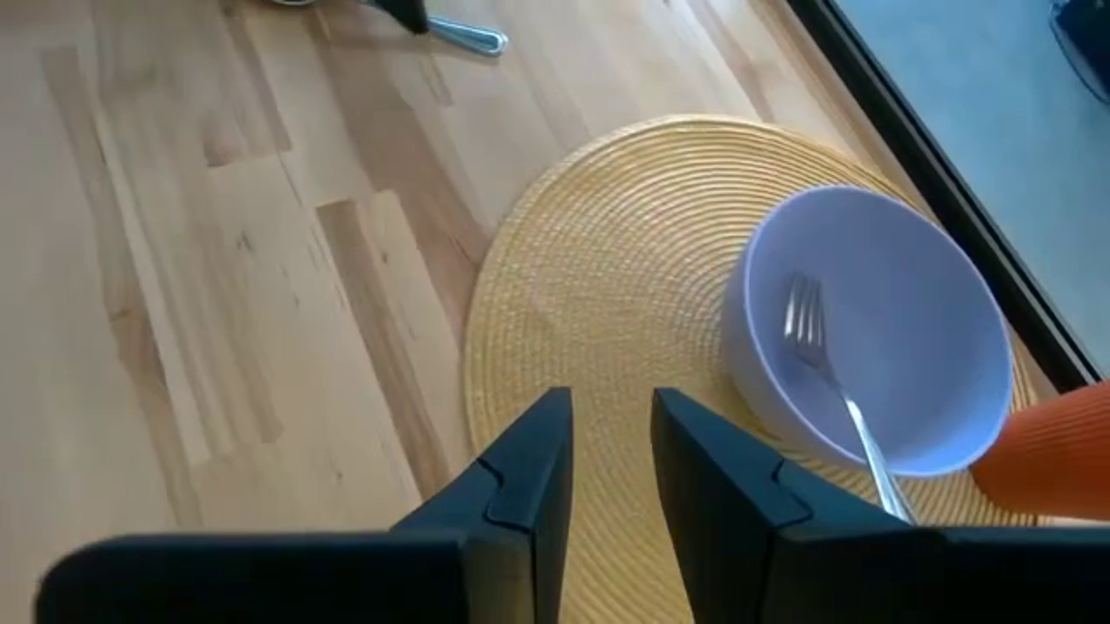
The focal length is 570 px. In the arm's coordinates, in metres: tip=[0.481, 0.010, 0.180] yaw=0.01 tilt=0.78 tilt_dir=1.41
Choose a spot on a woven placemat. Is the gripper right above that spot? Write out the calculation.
Woven placemat: pixel (590, 295)
Spot straight below the gripper: (523, 500)
Gap right in the image ≈ 0.035 m
Gap up in the image ≈ 0.113 m
Image right, in the arm's axes = (cos(yaw), sin(yaw)) = (cos(0.01), sin(0.01)) = (1.000, 0.010)
Image up, in the arm's axes = (-sin(yaw), cos(yaw)) = (-0.010, 1.000)
Move = gap right × image right + gap up × image up = 0.035 × (1.000, 0.010) + 0.113 × (-0.010, 1.000) = (0.034, 0.113) m
New position = tip + move = (0.481, 0.010) + (0.034, 0.113) = (0.515, 0.123) m
Distance to move = √(0.034² + 0.113²) = 0.118 m
Lined up (within 0.02 m)? 0.118 ≥ 0.02, so no
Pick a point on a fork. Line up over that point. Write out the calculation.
Fork: pixel (864, 437)
Spot straight below the gripper: (523, 500)
Gap right in the image ≈ 0.145 m
Gap up in the image ≈ 0.024 m
Image right, in the arm's axes = (cos(yaw), sin(yaw)) = (cos(0.01), sin(0.01)) = (1.000, 0.010)
Image up, in the arm's axes = (-sin(yaw), cos(yaw)) = (-0.010, 1.000)
Move = gap right × image right + gap up × image up = 0.145 × (1.000, 0.010) + 0.024 × (-0.010, 1.000) = (0.145, 0.025) m
New position = tip + move = (0.481, 0.010) + (0.145, 0.025) = (0.626, 0.035) m
Distance to move = √(0.145² + 0.025²) = 0.147 m
Already lined up (within 0.02 m)? 0.147 ≥ 0.02, so no
